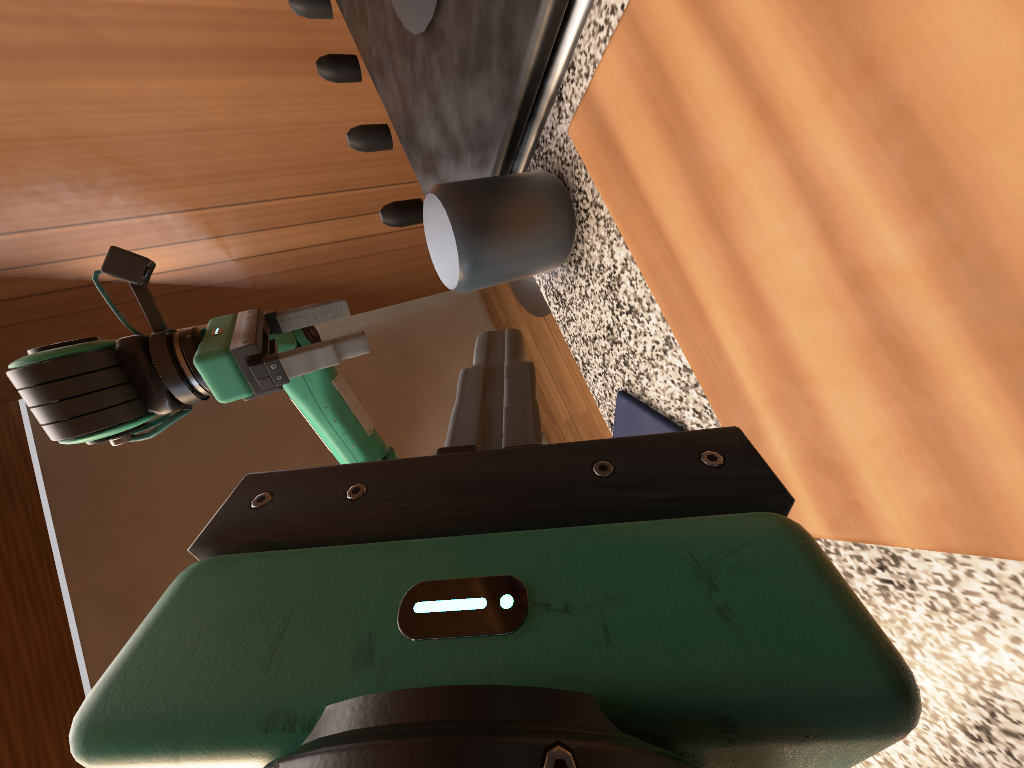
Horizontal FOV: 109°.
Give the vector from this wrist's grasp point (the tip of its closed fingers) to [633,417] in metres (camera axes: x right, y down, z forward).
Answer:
(0.139, 0.053, 0.239)

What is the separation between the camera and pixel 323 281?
209.0 centimetres

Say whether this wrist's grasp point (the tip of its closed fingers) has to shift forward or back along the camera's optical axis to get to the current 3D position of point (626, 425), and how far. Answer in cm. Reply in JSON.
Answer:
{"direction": "forward", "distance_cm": 25.5}

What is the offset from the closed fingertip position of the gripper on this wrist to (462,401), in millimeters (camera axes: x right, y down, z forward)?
(-12, 21, -46)

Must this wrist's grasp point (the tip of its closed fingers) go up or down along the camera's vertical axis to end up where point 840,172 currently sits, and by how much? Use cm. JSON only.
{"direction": "up", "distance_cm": 9.2}

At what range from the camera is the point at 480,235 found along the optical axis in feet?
1.135

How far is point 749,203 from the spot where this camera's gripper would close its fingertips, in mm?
191

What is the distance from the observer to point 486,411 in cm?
11.3

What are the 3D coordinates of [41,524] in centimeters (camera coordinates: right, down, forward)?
(-246.0, 73.5, 190.4)

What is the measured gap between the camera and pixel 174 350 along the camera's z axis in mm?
312

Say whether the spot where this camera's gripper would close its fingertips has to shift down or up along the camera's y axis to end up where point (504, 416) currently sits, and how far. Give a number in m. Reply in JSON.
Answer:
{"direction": "down", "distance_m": 0.025}

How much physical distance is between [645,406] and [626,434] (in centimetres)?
5.2

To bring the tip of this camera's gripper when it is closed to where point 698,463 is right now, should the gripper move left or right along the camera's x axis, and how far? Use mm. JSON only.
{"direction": "right", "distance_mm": 40}

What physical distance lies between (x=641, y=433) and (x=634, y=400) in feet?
0.123

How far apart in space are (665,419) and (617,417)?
6.8 cm

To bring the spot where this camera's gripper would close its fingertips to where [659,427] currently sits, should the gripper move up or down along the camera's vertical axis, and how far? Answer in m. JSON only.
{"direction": "down", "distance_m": 0.060}

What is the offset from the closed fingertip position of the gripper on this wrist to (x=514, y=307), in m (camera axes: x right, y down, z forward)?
(0.023, -0.540, 2.480)

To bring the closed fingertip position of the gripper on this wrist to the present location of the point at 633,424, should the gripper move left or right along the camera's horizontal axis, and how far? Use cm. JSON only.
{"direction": "right", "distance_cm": 14.0}

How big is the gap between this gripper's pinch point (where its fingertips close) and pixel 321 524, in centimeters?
10.8

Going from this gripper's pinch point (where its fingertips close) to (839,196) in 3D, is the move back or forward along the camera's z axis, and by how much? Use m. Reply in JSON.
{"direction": "forward", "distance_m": 0.025}
